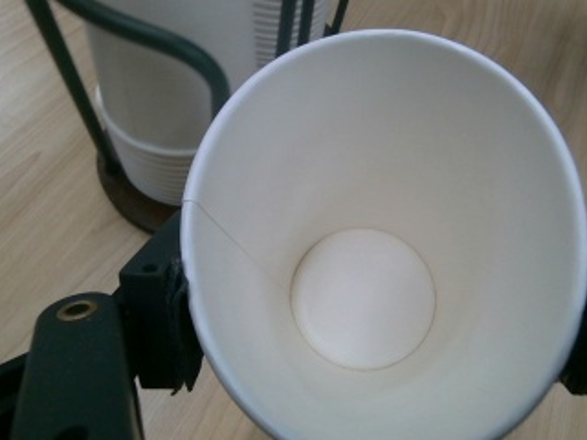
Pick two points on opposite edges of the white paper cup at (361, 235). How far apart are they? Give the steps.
Actual size ≈ 7.2 cm
Edge pixels: (182, 238), (585, 232)
Size in pixels = √((585 - 182)² + (238 - 232)²) = 403 px
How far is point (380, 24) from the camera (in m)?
0.334
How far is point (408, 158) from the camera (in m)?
0.100
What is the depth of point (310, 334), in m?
0.125
